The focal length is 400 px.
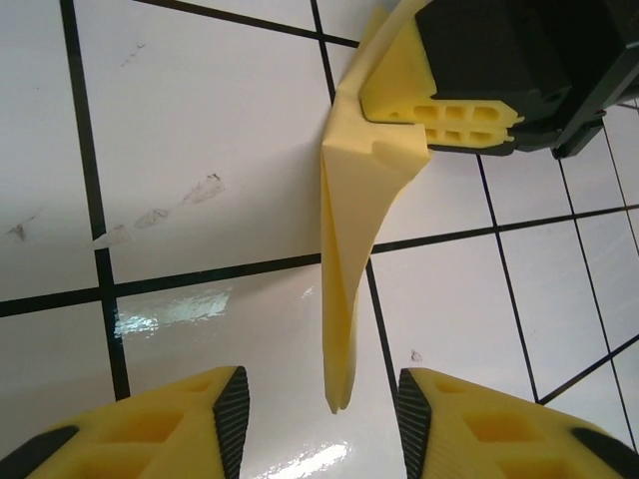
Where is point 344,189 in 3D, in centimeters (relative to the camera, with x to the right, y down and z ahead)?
(0.9, -1.8, 13.6)

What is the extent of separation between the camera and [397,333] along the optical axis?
172mm

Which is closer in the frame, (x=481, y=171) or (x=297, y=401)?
(x=297, y=401)

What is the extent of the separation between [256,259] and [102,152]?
0.060m

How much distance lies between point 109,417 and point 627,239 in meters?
0.395

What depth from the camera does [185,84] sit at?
0.458 feet

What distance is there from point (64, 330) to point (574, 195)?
321 mm

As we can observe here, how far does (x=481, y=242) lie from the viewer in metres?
0.216

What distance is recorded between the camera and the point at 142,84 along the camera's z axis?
131 millimetres

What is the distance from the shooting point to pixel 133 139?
12.7 centimetres

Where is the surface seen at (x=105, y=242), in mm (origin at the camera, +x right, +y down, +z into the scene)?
(-63, 0, 117)

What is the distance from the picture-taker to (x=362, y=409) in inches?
6.09

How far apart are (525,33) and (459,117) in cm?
3.6

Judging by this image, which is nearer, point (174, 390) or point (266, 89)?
point (174, 390)

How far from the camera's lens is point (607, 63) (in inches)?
4.87

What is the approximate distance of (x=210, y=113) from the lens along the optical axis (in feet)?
0.468

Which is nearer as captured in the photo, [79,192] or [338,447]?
[79,192]

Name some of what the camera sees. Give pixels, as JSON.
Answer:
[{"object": "paper plane", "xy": [349, 249]}]
